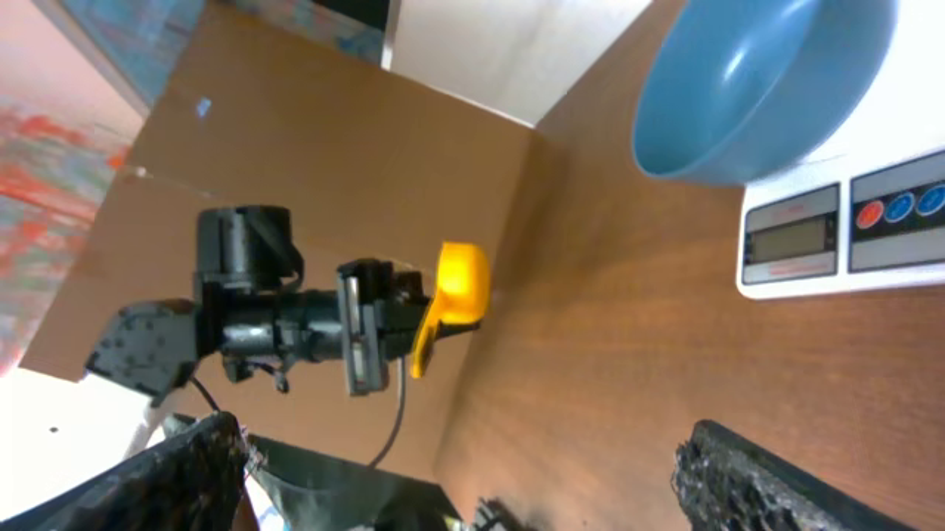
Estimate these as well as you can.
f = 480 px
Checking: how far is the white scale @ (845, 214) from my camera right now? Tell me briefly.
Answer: Looks like 10.3 inches.
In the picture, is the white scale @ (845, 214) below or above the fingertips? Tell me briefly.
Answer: In the picture, the white scale @ (845, 214) is above the fingertips.
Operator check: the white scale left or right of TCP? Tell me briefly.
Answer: Easy: right.
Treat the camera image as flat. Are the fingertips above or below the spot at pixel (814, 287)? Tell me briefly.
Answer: In the camera image, the fingertips are below the spot at pixel (814, 287).
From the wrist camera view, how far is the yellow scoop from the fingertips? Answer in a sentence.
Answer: I estimate 10.9 inches.
